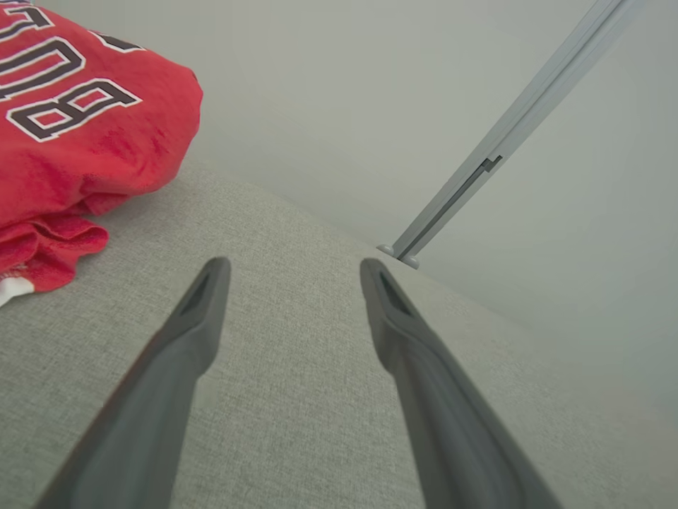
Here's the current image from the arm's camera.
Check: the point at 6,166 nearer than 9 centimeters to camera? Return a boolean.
false
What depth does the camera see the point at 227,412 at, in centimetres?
18.1
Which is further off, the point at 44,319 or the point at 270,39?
point at 270,39
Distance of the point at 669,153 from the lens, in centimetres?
63.8
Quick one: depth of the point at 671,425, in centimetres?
53.2
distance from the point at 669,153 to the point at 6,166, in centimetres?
91.2
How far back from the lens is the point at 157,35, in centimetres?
55.5
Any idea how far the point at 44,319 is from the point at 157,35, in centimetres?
59.7
